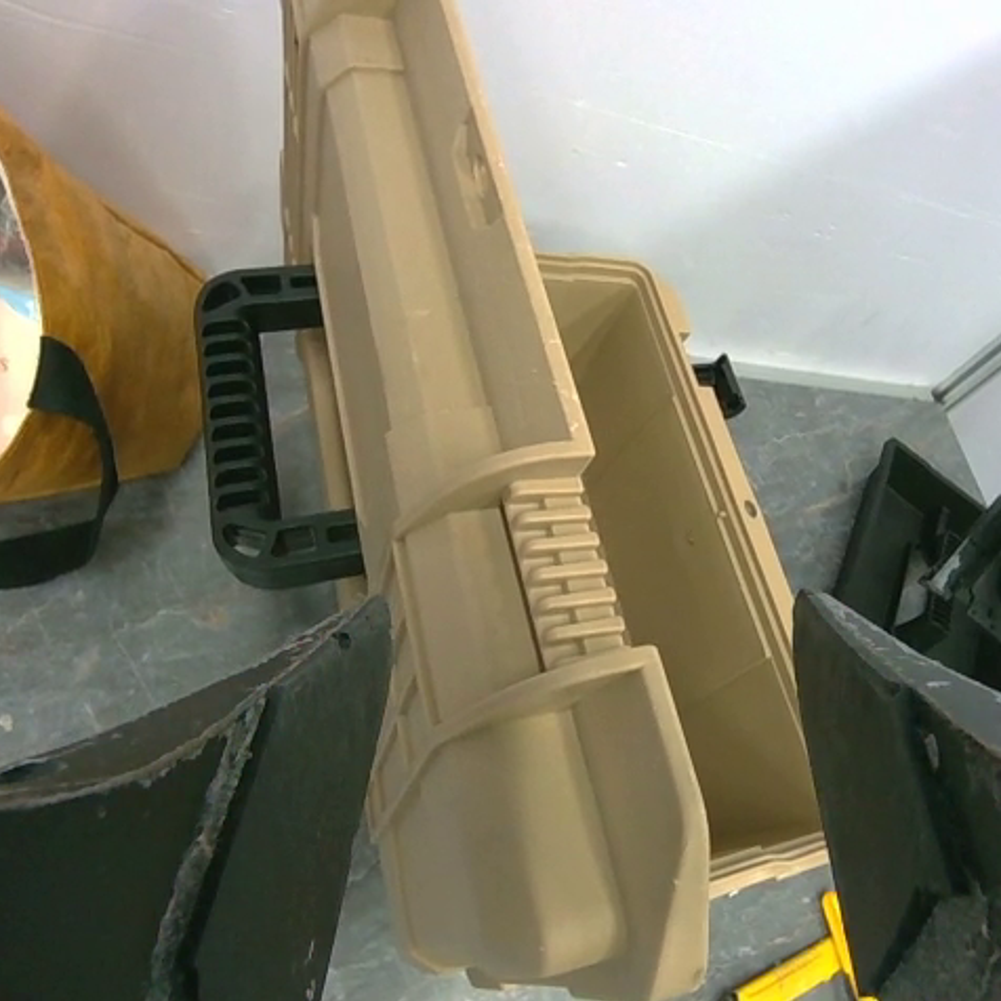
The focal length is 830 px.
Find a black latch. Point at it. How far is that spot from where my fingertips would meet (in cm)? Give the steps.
Where the fingertips would meet: pixel (590, 616), depth ≈ 14.9 cm
Black latch: pixel (718, 373), depth ≈ 66.5 cm
Forward = object depth - fingertip depth = 66.5 - 14.9 = 51.6 cm
Right of the fingertips ≈ 9.6 cm
Down from the fingertips ≈ -12.7 cm
Distance = √(forward² + right² + down²) = √(51.6² + 9.6² + (-12.7)²) = 54.0 cm
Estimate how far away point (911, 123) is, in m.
0.684
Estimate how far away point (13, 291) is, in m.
0.457
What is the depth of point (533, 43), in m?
0.557
